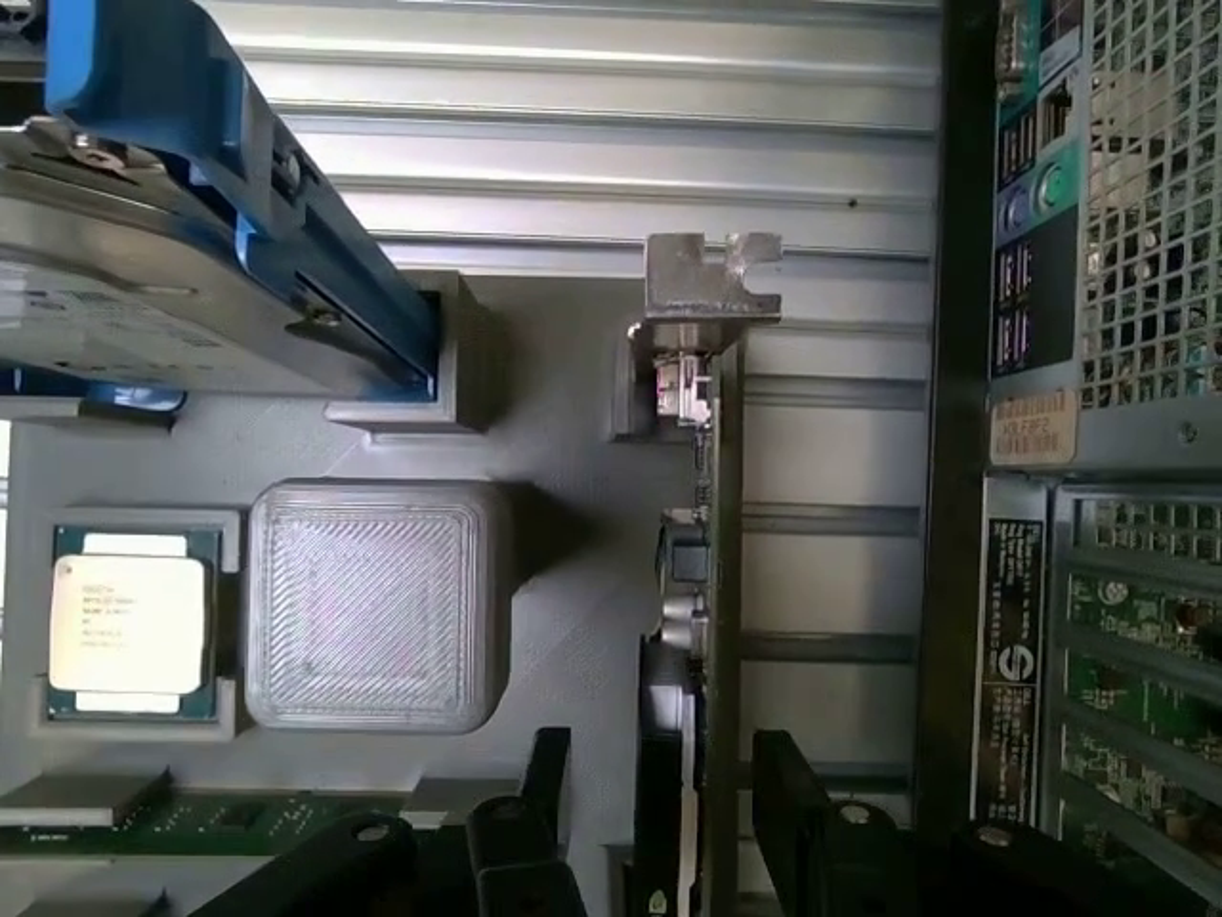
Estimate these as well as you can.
[request] What's the depth of the CPU chip at [130, 621] in this frame?
a. 41.4 cm b. 14.1 cm c. 20.2 cm d. 28.9 cm
[reply] c
[request] What's the depth of the memory stick at [172, 820] in this frame?
a. 20.1 cm b. 34.6 cm
[reply] a
[request] What's the depth of the grey fixture tray at [571, 575] in this frame?
a. 15.8 cm b. 22.1 cm
[reply] b
[request] What's the depth of the grey square block at [373, 602] in this frame?
a. 26.1 cm b. 14.6 cm c. 8.1 cm
[reply] c
[request] Determine the physical width of the grey square block at [373, 602].
a. 1.4 cm b. 2.9 cm
[reply] b
